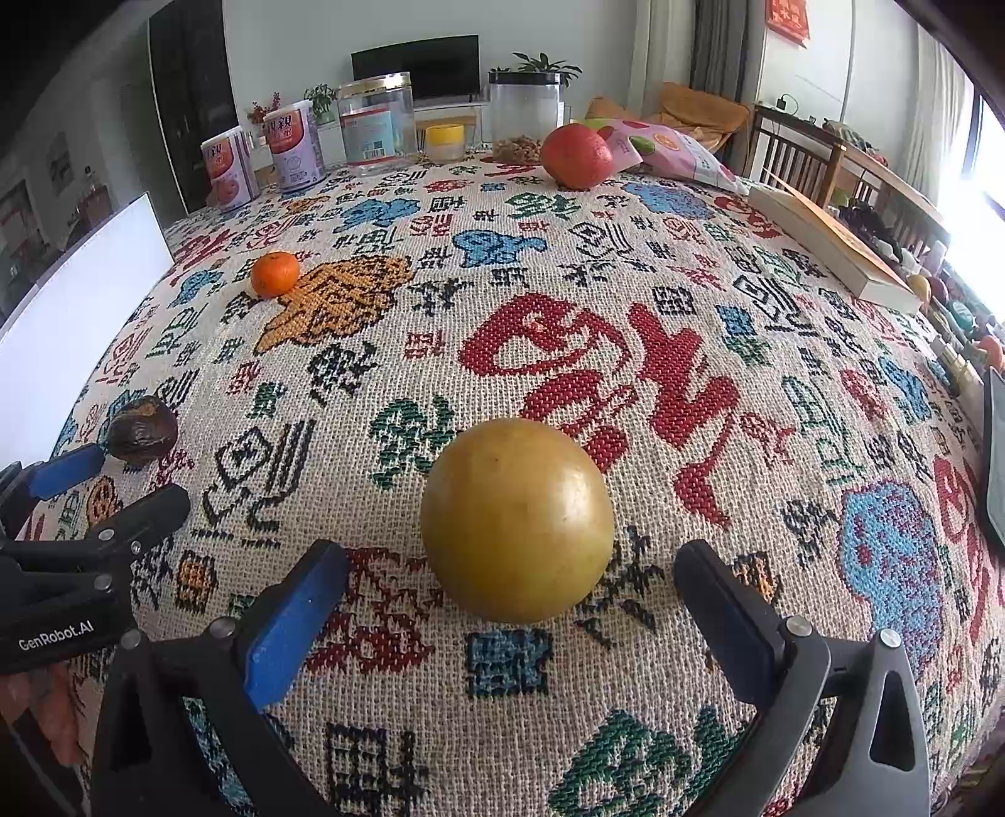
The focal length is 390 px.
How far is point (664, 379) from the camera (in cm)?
15.5
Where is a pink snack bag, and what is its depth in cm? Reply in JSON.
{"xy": [666, 154], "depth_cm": 31.7}
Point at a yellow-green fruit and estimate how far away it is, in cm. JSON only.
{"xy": [519, 522], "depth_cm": 7.5}
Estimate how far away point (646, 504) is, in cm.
11.9
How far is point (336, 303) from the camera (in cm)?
19.0
